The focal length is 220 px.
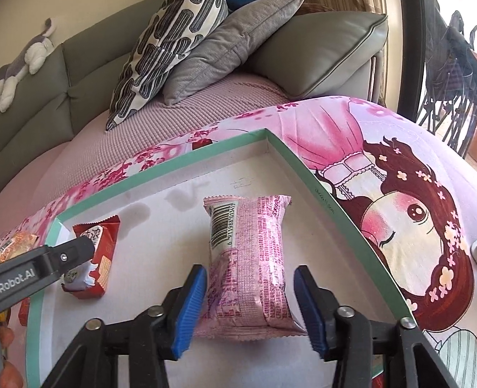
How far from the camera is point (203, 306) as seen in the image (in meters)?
0.107

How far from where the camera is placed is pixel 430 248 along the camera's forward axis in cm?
11.6

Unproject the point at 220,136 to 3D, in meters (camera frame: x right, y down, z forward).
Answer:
(-0.025, -0.077, 0.287)

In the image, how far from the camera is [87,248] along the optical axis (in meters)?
0.134

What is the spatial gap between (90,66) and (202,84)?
729 mm

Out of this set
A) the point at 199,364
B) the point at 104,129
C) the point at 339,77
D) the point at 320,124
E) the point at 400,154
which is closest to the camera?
the point at 199,364

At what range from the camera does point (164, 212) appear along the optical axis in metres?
0.209

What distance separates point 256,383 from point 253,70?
22.08 inches

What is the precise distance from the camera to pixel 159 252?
173mm

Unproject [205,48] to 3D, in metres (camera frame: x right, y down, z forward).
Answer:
(-0.074, -0.315, 0.394)

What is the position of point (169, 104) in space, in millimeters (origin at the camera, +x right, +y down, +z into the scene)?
(-146, -189, 419)

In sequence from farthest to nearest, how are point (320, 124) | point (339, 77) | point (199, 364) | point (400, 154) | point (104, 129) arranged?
point (104, 129)
point (339, 77)
point (320, 124)
point (400, 154)
point (199, 364)

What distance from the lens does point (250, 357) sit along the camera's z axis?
0.102m

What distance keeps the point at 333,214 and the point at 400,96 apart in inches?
33.41

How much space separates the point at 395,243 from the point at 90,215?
1.026 feet

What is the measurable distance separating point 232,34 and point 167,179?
368 millimetres

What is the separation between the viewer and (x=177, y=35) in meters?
0.331

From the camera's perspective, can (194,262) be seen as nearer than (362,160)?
Yes

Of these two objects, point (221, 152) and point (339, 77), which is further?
point (339, 77)

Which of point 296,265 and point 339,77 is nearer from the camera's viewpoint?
point 296,265

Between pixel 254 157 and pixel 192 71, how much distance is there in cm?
29.7

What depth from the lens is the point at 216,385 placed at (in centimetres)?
9.1

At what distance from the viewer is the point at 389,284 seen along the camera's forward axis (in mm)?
91
